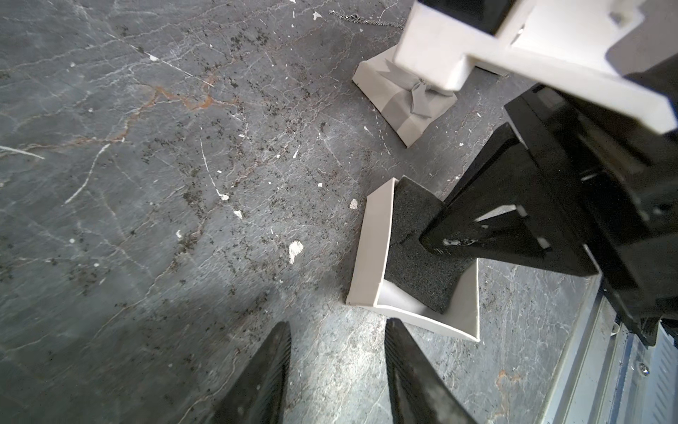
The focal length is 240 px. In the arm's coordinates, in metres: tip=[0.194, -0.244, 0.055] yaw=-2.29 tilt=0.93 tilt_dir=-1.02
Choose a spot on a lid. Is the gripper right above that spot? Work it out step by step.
Lid: at (403, 99)
Going straight down, the gripper lands at: (309, 329)
Gap right in the image ≈ 0.065 m
Gap up in the image ≈ 0.155 m
Image right, in the arm's axes = (cos(yaw), sin(yaw)) = (cos(-2.29), sin(-2.29)) = (-0.659, -0.752)
Image up, in the arm's axes = (-sin(yaw), cos(yaw)) = (0.752, -0.659)
Move = gap right × image right + gap up × image up = 0.065 × (-0.659, -0.752) + 0.155 × (0.752, -0.659) = (0.074, -0.151) m
Target = tip + move = (0.194, -0.244) + (0.074, -0.151) = (0.268, -0.395) m
Distance to move = √(0.074² + (-0.151)²) = 0.168 m
Lined up (within 0.02 m)? 0.168 ≥ 0.02, so no
